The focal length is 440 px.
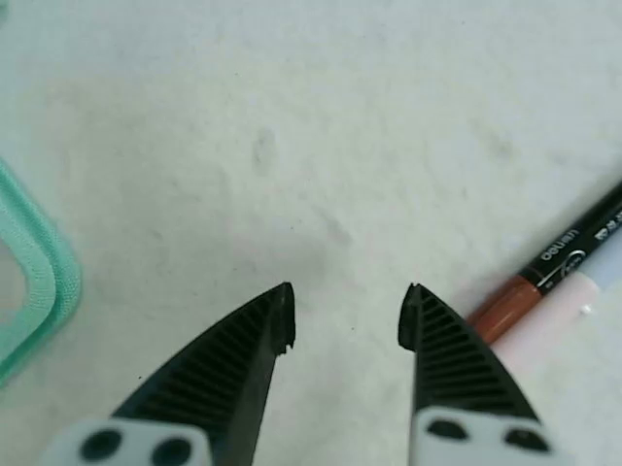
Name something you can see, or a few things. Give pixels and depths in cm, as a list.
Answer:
- white table (292, 116): 18.4 cm
- pen (544, 276): 15.7 cm

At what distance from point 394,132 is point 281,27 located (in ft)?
0.21

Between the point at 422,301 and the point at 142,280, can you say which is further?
the point at 142,280

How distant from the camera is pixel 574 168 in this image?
16.5 centimetres

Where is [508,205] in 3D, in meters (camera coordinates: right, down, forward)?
(0.077, -0.008, 0.168)

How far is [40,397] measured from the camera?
195mm

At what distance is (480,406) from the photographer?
3.26 inches

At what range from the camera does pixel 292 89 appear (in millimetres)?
184

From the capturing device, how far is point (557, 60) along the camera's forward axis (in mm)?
168

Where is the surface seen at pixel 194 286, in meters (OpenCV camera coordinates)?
(-0.047, 0.025, 0.187)

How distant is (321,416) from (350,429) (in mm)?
12

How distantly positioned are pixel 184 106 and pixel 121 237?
0.06 m

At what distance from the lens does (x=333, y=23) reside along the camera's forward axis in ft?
0.60

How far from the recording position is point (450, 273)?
170 millimetres

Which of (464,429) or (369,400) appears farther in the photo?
(369,400)

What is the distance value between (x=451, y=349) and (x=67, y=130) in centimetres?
18.5

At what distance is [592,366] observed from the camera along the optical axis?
0.16 m
